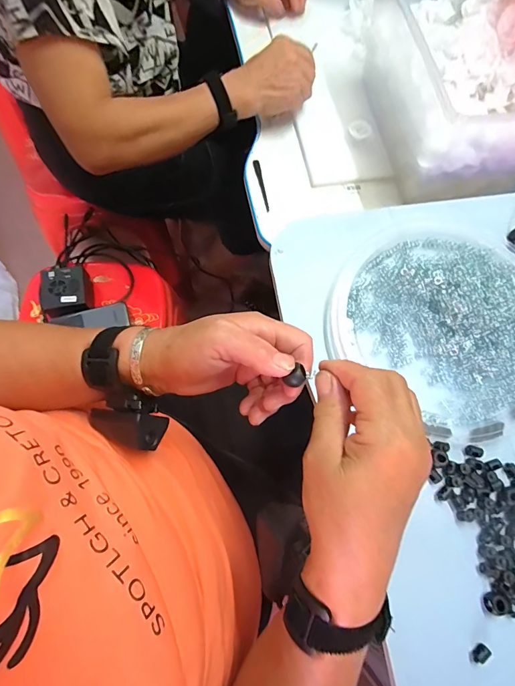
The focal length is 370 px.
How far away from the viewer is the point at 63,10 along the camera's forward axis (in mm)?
420

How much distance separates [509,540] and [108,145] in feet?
2.020

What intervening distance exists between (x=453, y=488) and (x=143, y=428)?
0.284m

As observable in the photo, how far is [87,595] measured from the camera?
0.595 ft

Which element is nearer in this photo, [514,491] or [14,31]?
[514,491]

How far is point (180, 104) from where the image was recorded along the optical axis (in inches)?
20.07

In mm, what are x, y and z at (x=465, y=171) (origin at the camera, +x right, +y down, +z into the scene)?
(257, -207, 487)

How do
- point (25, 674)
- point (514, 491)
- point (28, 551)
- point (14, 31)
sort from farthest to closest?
point (14, 31) > point (514, 491) > point (28, 551) > point (25, 674)

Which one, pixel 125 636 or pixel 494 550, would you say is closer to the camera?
pixel 125 636

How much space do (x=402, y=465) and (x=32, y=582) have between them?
19.6 centimetres

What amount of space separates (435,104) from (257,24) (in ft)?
1.365

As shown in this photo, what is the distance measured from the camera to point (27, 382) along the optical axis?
289 mm

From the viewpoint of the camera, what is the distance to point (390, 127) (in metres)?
0.543

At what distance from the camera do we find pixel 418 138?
49.0 centimetres

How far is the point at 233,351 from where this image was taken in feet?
0.816

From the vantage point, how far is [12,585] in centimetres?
15.8

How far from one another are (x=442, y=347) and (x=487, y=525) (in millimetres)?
171

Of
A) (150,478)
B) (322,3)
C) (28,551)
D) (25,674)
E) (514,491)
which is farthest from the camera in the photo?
(322,3)

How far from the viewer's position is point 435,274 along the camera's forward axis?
398mm

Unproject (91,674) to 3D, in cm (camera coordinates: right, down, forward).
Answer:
(-7.7, 15.6, 15.9)

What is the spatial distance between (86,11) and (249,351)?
449mm

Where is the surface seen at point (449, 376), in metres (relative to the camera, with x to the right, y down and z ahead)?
(0.192, 0.037, 0.377)

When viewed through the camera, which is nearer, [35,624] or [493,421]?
[35,624]
